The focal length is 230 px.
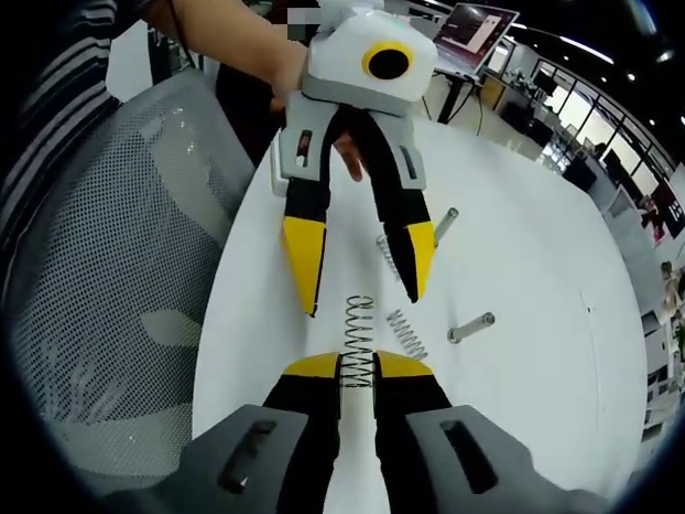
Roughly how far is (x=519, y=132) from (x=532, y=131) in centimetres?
31.2

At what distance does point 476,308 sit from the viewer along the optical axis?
0.725 ft

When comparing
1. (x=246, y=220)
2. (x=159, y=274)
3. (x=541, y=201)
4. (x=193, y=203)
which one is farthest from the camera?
(x=541, y=201)

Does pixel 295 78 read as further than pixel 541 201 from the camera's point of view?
No

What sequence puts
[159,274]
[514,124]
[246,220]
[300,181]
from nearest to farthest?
[300,181] → [159,274] → [246,220] → [514,124]

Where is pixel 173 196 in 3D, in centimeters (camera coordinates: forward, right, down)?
(17.6, -16.3, -5.7)

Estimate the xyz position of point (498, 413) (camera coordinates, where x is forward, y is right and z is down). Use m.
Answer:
(0.157, 0.156, 0.160)

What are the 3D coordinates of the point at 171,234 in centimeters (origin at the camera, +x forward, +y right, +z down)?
(17.7, -16.3, -2.0)

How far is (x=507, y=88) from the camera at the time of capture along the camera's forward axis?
2.789 metres

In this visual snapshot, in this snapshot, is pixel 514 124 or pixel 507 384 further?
pixel 514 124

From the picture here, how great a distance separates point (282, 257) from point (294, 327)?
71 mm

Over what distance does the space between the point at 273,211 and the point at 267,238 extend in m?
0.040

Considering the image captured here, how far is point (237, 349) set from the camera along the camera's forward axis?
173 millimetres

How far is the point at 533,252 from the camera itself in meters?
0.285

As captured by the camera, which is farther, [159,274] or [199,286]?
[199,286]

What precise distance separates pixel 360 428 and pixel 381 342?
7.9cm

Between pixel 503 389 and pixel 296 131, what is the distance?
0.292m

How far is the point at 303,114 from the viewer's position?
119mm

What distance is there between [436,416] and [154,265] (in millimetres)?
227

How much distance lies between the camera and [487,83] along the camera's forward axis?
3.078m

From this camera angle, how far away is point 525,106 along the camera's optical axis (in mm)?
2733

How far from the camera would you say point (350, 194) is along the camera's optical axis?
285 mm

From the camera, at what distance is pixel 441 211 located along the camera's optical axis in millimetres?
294
